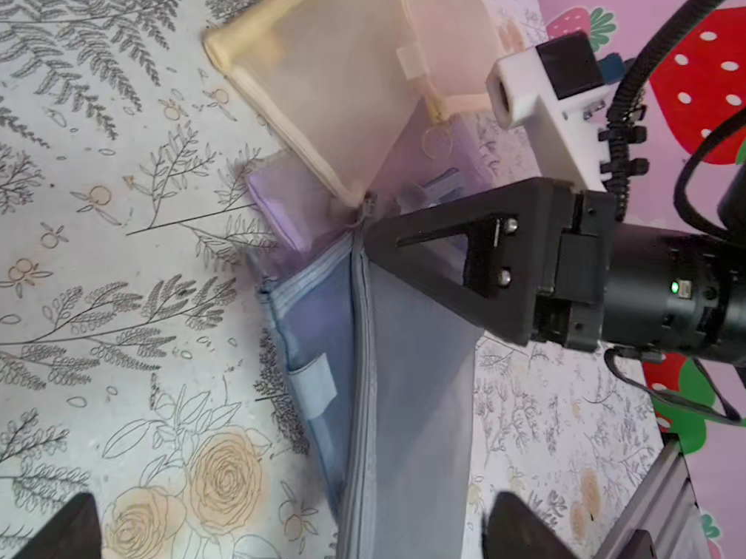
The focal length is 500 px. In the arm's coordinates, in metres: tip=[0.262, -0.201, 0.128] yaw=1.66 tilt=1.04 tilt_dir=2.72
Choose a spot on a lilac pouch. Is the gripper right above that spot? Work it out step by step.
Lilac pouch: at (277, 203)
Going straight down, the gripper lands at: (89, 478)
Gap right in the picture ≈ 0.078 m
Gap up in the picture ≈ 0.124 m
Picture right, in the arm's axes = (cos(yaw), sin(yaw)) = (cos(1.66), sin(1.66)) = (-0.089, 0.996)
Picture up, in the arm's axes = (-sin(yaw), cos(yaw)) = (-0.996, -0.089)
Move = gap right × picture right + gap up × picture up = 0.078 × (-0.089, 0.996) + 0.124 × (-0.996, -0.089) = (-0.130, 0.067) m
Goal = tip + move = (0.262, -0.201) + (-0.130, 0.067) = (0.132, -0.134) m
Distance to move = √((-0.130)² + 0.067²) = 0.146 m
Lined up (within 0.02 m)? 0.146 ≥ 0.02, so no
